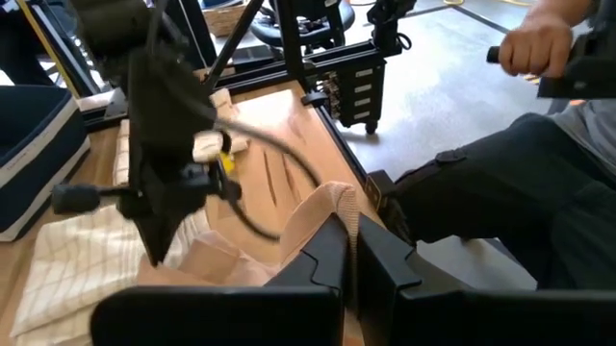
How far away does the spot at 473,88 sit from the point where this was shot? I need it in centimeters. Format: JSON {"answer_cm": 196.2}
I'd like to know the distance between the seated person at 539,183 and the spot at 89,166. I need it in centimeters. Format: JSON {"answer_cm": 87.3}
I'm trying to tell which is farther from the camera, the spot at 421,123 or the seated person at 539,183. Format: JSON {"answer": "spot at 421,123"}
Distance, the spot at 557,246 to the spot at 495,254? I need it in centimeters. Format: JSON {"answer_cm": 70.1}
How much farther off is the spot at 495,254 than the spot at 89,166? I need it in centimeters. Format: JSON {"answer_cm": 55.8}
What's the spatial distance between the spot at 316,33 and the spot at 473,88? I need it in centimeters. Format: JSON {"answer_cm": 121.5}
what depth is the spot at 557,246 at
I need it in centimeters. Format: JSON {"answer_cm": 54.6}
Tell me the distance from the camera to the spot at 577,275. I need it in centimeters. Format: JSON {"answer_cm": 49.8}
